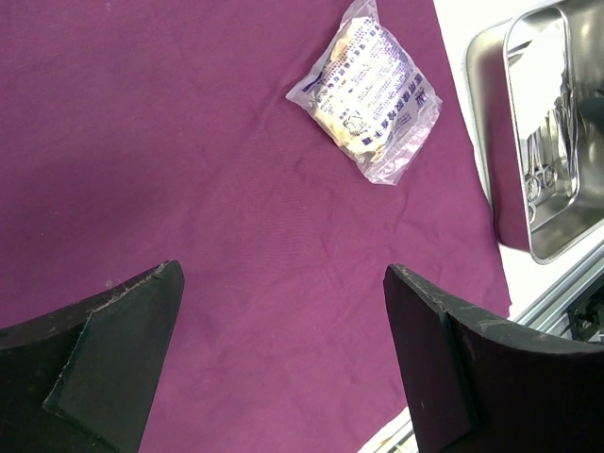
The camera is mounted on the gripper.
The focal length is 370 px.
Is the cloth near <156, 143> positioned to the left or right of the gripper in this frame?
left

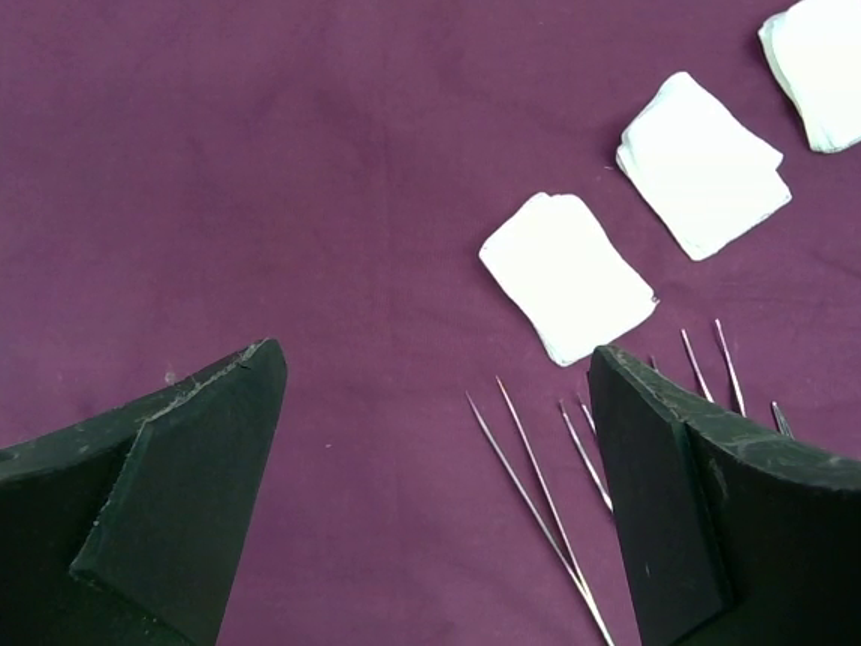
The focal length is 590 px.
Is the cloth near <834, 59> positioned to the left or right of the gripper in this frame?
right

